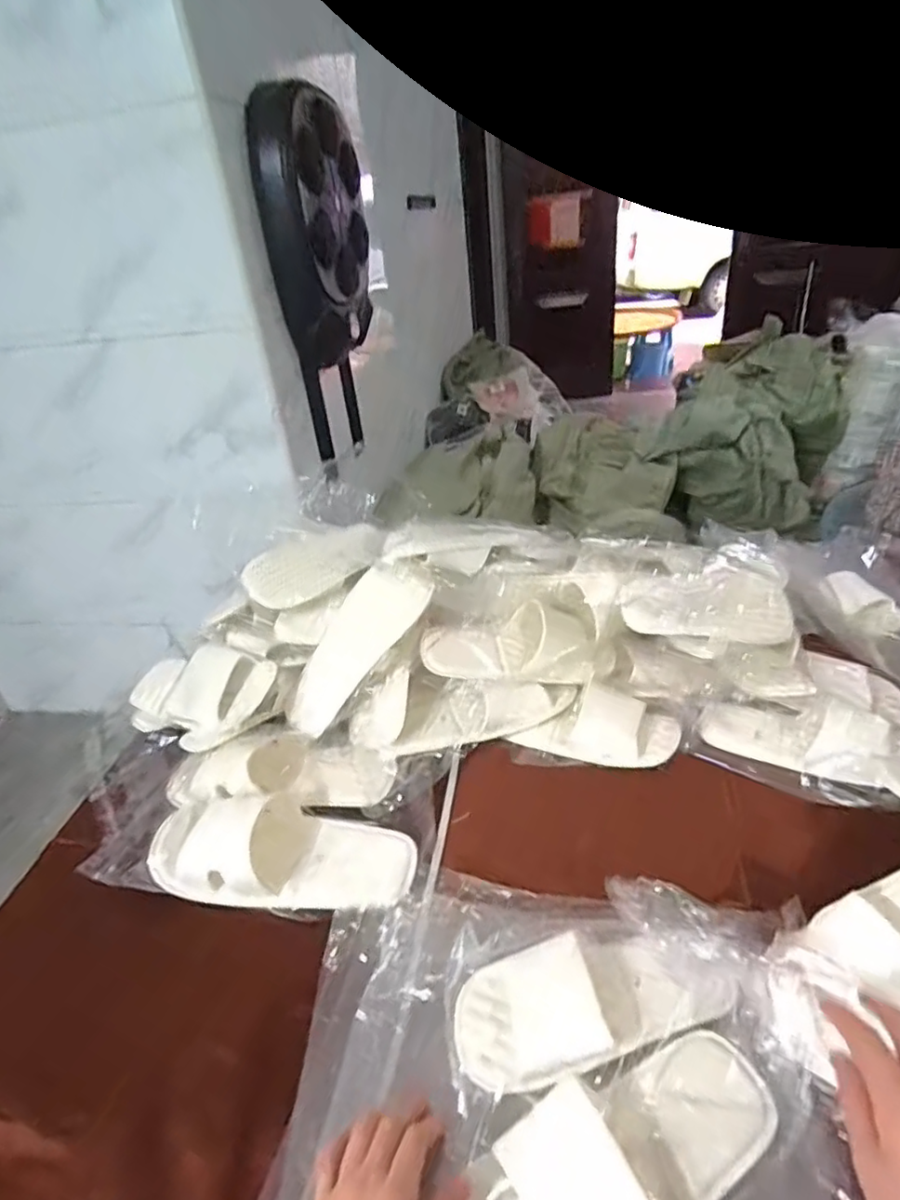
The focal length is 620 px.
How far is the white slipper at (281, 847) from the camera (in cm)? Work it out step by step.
Opposite edges: (148, 851), (417, 859)
Real size across the view ≈ 28.2 cm
Apparent size = √((417 − 148)² + (859 − 851)²) = 269 px
Distance from the camera = focal length × real size / apparent size = 620 × 28.2 / 269 = 65.0 cm
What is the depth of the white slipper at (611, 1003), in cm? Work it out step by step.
Opposite edges: (464, 1076), (716, 974)
Real size across the view ≈ 21.9 cm
Apparent size = √((716 − 464)² + (1076 − 974)²) = 272 px
Distance from the camera = focal length × real size / apparent size = 620 × 21.9 / 272 = 49.9 cm
